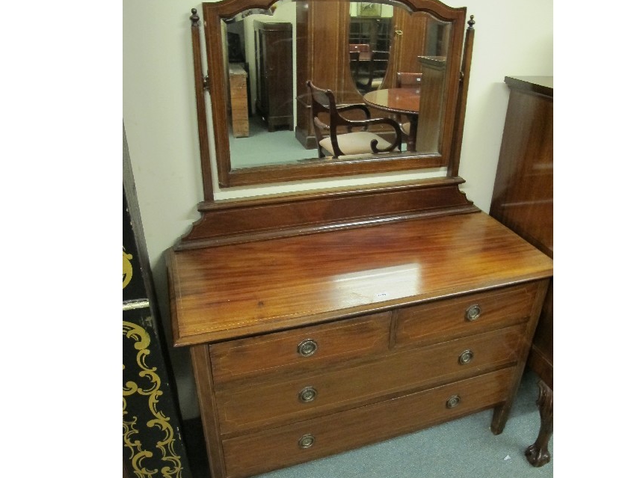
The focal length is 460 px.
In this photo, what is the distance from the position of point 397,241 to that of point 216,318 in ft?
2.08

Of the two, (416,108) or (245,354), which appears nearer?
(245,354)

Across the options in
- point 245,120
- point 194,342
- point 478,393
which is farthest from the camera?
point 478,393

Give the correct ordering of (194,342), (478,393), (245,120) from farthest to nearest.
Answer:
1. (478,393)
2. (245,120)
3. (194,342)

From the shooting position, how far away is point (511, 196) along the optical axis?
161 cm

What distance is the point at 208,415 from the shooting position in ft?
3.98

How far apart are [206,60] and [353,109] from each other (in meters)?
0.44

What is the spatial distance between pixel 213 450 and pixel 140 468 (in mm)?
192

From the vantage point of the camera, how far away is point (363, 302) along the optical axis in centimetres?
117

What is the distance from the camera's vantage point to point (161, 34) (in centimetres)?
118

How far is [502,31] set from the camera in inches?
56.8

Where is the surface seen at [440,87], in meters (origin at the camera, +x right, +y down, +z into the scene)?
(0.39, -0.48, 1.46)

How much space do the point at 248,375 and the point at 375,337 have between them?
35cm

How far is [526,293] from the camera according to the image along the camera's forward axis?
4.48ft

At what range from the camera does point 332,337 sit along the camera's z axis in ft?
3.92

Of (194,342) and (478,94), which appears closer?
(194,342)

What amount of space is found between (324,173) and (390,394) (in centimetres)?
72

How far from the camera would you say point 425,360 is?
1.38 meters

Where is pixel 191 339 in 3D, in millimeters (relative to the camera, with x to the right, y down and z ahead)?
(-292, 230, 1064)

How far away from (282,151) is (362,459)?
3.73 ft

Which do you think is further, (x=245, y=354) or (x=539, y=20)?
(x=539, y=20)

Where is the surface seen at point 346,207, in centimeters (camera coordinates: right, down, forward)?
(9, -10, 151)

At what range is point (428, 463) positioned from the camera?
1.65 m
